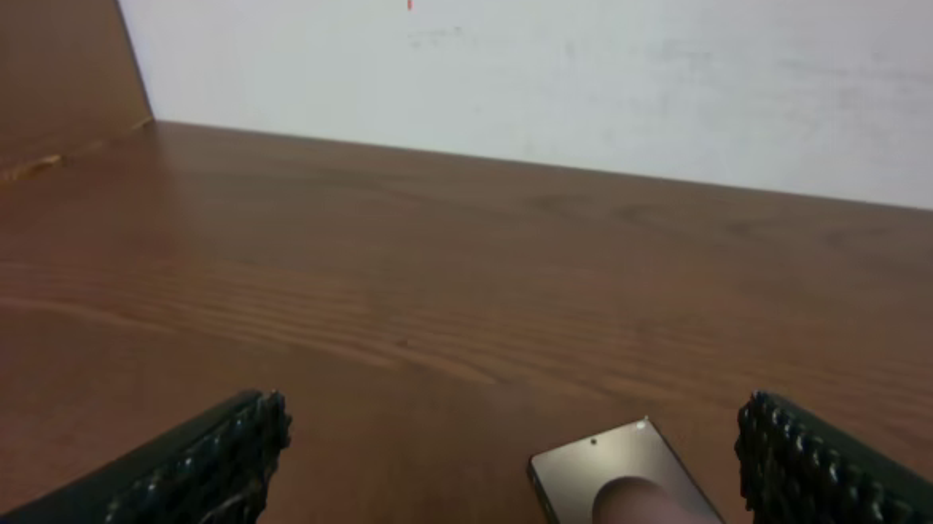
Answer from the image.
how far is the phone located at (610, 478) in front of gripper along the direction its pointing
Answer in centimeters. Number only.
11.2

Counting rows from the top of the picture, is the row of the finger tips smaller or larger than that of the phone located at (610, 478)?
smaller

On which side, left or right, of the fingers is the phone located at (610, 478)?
right

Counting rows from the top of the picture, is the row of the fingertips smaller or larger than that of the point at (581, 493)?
smaller

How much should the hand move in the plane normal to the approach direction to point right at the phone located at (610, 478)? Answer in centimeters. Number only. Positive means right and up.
(5.0, -15.4)

